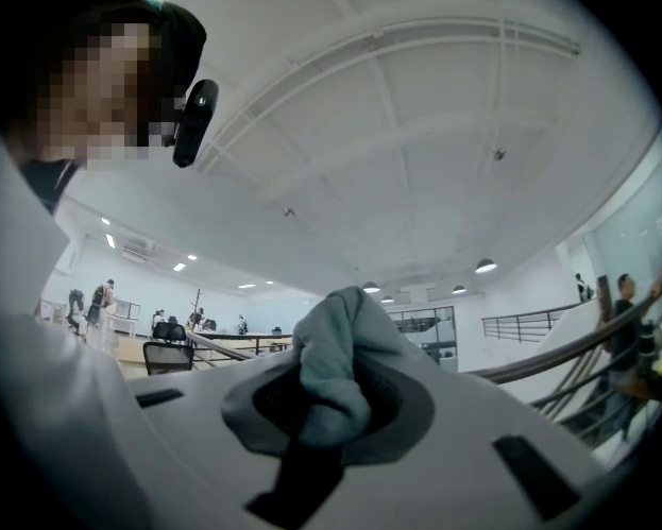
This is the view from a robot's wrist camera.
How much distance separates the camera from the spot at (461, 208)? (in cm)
Depth: 295.8 cm.

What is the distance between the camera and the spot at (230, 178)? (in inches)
Depth: 97.9 in.

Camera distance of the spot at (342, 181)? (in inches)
Close to 109.3 in.

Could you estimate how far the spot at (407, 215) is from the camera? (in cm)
Around 346.9 cm.

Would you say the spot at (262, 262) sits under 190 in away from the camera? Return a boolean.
true

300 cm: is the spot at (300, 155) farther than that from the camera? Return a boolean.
false

